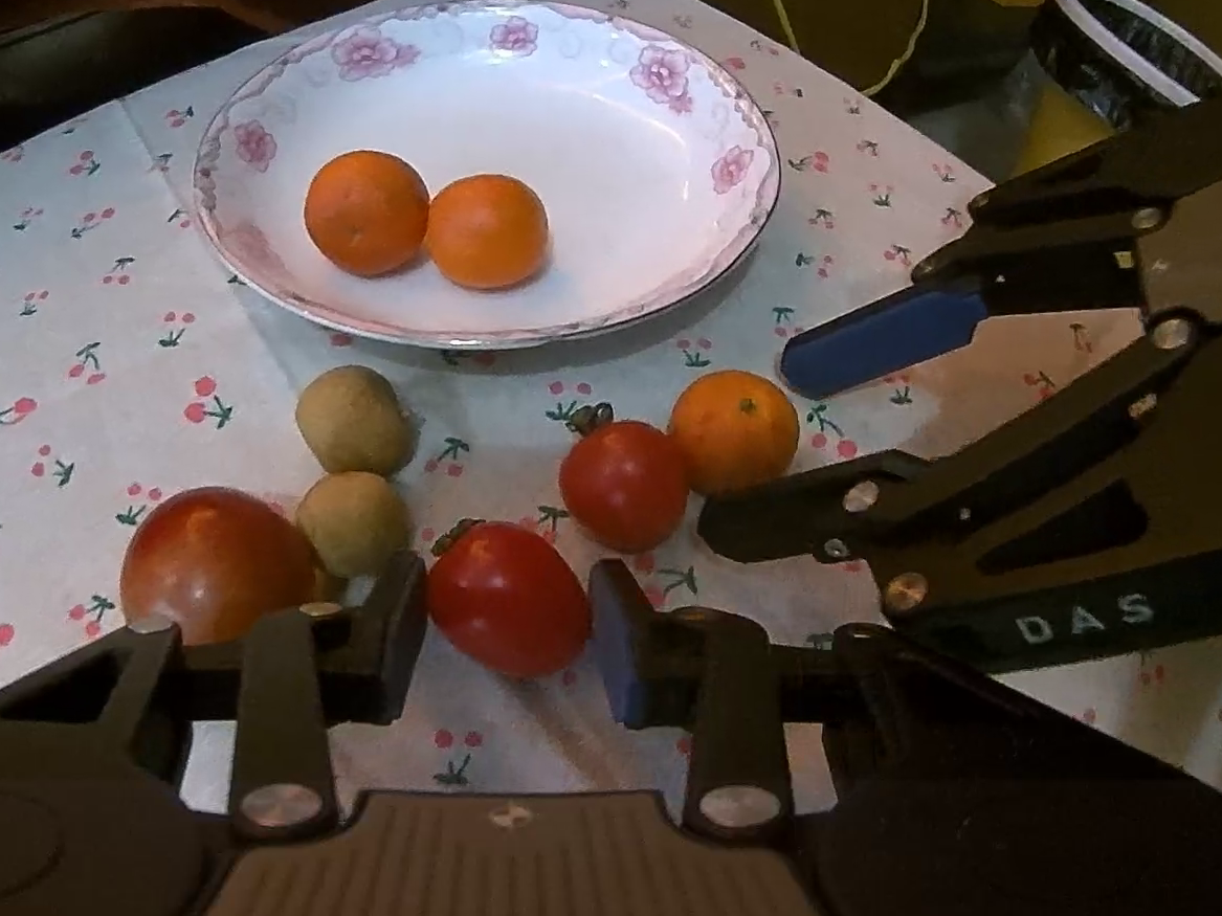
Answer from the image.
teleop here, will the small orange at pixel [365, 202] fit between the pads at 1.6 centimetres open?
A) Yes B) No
B

